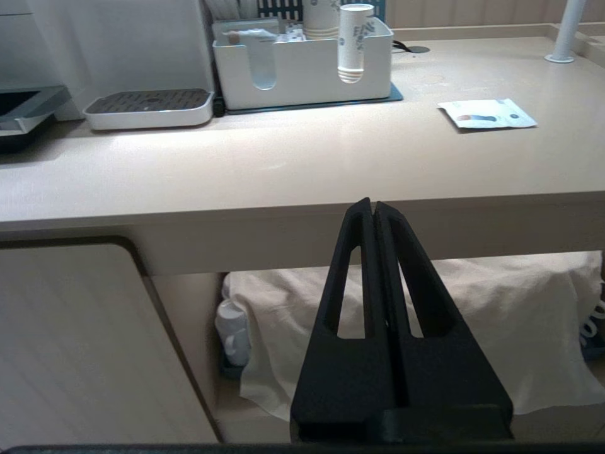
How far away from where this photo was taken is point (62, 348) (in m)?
0.629

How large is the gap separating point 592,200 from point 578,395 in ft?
1.670

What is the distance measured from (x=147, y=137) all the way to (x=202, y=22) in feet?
0.642

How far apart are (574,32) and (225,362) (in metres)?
0.977

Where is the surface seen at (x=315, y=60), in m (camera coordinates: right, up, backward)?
(0.022, 0.264, -0.657)

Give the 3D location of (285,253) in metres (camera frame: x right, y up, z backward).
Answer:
(-0.020, -0.034, -0.522)

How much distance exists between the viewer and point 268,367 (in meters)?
0.815

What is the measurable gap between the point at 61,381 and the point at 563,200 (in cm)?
77.7

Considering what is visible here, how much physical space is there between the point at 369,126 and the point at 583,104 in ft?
1.195

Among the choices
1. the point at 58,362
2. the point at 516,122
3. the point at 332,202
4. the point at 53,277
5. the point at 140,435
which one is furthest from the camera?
the point at 140,435

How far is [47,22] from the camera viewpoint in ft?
2.058

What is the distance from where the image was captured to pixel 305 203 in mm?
478

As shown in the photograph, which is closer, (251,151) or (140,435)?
(251,151)

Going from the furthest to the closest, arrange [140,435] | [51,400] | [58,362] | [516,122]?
1. [140,435]
2. [51,400]
3. [58,362]
4. [516,122]

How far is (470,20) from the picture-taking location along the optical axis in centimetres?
98.6

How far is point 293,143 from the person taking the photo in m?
0.598

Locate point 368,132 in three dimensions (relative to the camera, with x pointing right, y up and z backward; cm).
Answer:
(9.9, 14.1, -61.1)

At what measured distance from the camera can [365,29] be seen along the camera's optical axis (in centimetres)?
64.2

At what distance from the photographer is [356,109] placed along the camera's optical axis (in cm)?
67.8

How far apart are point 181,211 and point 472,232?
34.9 centimetres

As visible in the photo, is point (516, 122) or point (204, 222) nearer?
point (204, 222)

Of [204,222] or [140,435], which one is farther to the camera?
[140,435]

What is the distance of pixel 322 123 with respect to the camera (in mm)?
646
